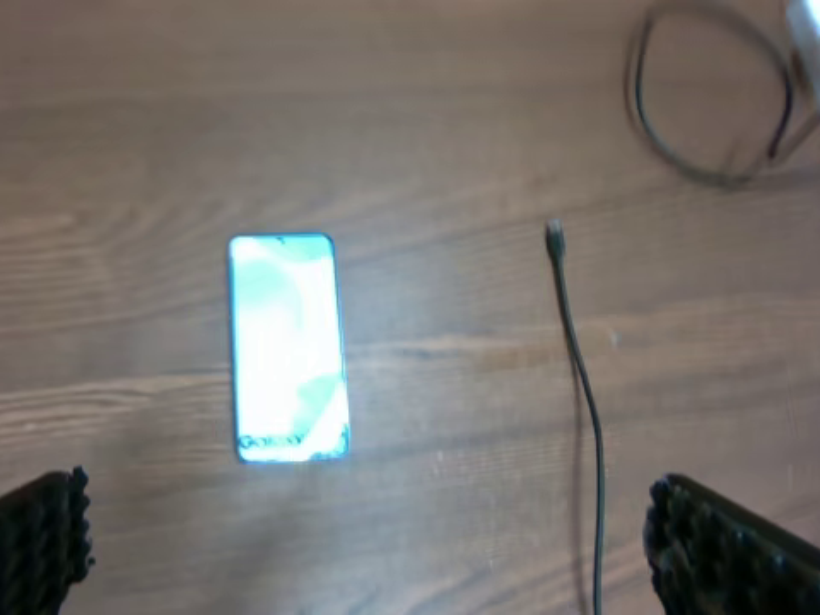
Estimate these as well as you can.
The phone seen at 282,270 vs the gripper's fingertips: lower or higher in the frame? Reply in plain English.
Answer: In the frame, the phone seen at 282,270 appears higher than the gripper's fingertips.
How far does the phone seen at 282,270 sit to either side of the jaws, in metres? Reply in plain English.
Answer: It comes to 0.047 m left.
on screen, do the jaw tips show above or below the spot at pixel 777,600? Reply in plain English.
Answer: The jaw tips appear above the spot at pixel 777,600 in the camera image.
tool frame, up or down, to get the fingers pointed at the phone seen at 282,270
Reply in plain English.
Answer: The gripper should go down.
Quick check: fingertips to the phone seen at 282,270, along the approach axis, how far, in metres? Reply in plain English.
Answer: Still 0.293 m.
